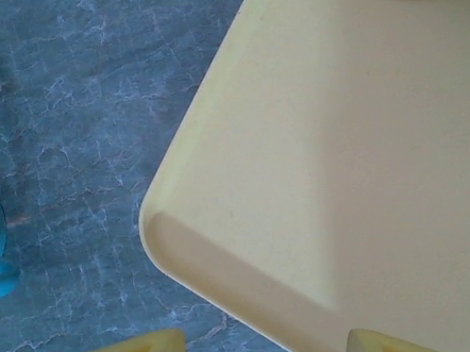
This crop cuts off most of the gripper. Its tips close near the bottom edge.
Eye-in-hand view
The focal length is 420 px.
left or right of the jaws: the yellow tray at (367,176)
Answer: right
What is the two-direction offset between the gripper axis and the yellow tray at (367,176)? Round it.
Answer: right 6 cm, then down 2 cm
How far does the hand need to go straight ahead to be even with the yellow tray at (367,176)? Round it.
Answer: 14 cm
